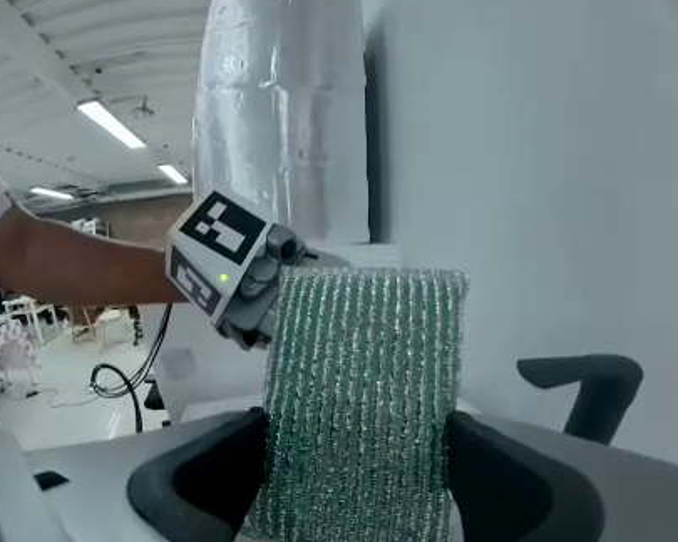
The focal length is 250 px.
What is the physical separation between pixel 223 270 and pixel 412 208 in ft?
1.32

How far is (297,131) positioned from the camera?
47.7 cm

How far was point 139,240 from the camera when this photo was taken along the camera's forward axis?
15.580ft

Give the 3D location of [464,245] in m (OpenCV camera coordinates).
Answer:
(0.198, -0.043, 0.373)

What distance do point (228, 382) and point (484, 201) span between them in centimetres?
52.0

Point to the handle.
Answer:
(583,387)

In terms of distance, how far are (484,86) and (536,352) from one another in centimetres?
38.6

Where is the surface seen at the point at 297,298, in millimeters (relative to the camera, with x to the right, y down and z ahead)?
(-17, 11, 101)

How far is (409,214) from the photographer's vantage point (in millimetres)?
495

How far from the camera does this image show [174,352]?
398 millimetres

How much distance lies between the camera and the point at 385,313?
0.310 ft

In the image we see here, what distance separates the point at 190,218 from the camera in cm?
18.6

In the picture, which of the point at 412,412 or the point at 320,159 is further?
the point at 320,159

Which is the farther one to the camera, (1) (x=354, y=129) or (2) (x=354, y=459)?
(1) (x=354, y=129)

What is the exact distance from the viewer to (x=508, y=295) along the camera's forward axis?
30.1 cm

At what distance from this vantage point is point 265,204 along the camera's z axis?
0.48m

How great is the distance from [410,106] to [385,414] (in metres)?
0.57

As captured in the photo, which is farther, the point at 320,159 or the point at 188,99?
the point at 188,99

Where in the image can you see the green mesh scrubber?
(360, 412)
